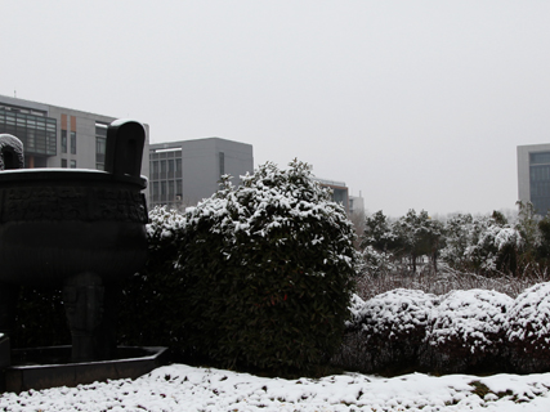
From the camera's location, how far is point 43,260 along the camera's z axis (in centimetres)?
799

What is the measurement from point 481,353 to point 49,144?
53.4m

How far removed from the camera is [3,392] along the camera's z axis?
7786mm

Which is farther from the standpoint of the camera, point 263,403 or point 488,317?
point 488,317

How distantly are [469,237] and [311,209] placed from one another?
32.4 m

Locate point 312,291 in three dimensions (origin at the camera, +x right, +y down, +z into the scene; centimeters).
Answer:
(41, 92, 819)

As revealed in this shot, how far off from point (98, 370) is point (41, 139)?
5250 cm

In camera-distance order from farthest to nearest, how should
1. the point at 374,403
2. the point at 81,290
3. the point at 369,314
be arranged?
the point at 369,314, the point at 81,290, the point at 374,403

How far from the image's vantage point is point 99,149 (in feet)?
225

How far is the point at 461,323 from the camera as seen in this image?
9166 mm

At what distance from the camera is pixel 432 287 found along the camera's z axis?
1513 centimetres

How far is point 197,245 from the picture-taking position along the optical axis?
8821 millimetres

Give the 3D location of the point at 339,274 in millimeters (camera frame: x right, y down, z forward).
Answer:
(726, 770, 8489)

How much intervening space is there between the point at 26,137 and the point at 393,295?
168 ft

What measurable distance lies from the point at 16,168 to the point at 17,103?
178 feet

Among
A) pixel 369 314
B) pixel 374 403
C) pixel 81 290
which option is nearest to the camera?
pixel 374 403

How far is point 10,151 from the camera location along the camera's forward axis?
9556mm

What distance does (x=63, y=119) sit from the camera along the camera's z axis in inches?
2506

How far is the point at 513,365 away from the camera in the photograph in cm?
929

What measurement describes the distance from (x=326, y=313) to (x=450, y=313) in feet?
6.24

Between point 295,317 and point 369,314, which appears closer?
point 295,317

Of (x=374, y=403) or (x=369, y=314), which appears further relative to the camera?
(x=369, y=314)

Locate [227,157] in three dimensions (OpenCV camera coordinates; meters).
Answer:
(-4.84, -4.98, 79.47)
